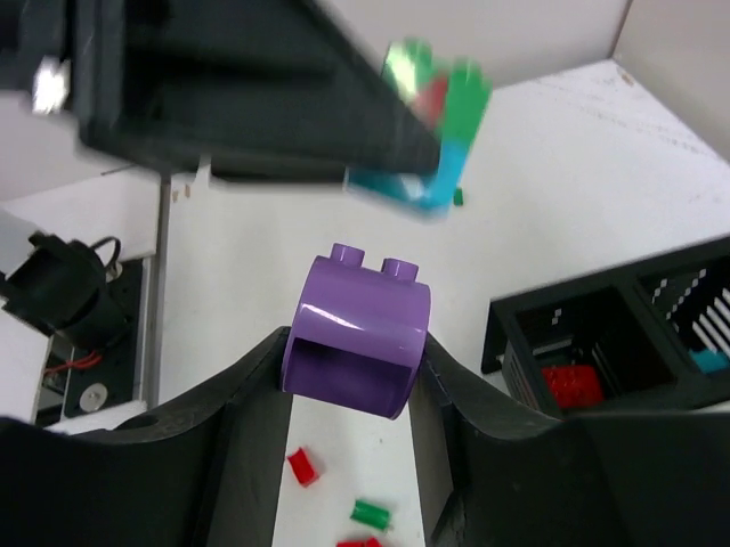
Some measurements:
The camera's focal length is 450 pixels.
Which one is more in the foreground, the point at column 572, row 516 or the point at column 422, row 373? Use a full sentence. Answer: Between the point at column 422, row 373 and the point at column 572, row 516, the nearer to the camera turns out to be the point at column 572, row 516.
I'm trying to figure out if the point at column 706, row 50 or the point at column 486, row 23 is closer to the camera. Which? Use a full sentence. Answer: Of the point at column 706, row 50 and the point at column 486, row 23, the one in front from the camera's view is the point at column 706, row 50.
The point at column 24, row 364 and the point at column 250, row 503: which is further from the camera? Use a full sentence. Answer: Comparing how far the point at column 24, row 364 and the point at column 250, row 503 are from the camera, the farther is the point at column 24, row 364.
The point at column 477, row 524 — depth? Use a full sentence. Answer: From the viewpoint of this photo, the point at column 477, row 524 is 6.2 centimetres away.
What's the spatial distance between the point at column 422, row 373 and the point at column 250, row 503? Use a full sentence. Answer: distance from the point at column 422, row 373 to the point at column 250, row 503 is roughly 4.5 centimetres
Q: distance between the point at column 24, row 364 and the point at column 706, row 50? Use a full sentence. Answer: From the point at column 24, row 364 to the point at column 706, row 50 it is 91.1 centimetres.
